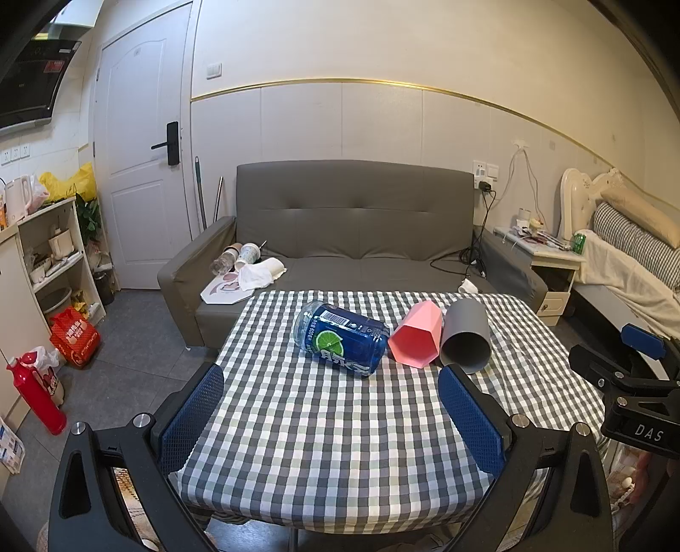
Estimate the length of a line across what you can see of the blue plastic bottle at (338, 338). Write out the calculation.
Physical span ≈ 6.4 cm
Endpoints: (330, 359), (349, 311)
Span in pixels = √((349 - 330)² + (359 - 311)²) = 52 px
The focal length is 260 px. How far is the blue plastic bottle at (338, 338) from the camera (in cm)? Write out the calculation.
Depth = focal length · physical span / span in pixels = 260 · 6.4 / 52 = 32.0 cm
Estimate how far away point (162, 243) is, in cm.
136.7
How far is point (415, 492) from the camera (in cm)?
17.6
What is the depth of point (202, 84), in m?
0.926
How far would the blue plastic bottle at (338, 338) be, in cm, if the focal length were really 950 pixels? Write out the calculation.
Depth = focal length · physical span / span in pixels = 950 · 6.4 / 52 = 116.9 cm
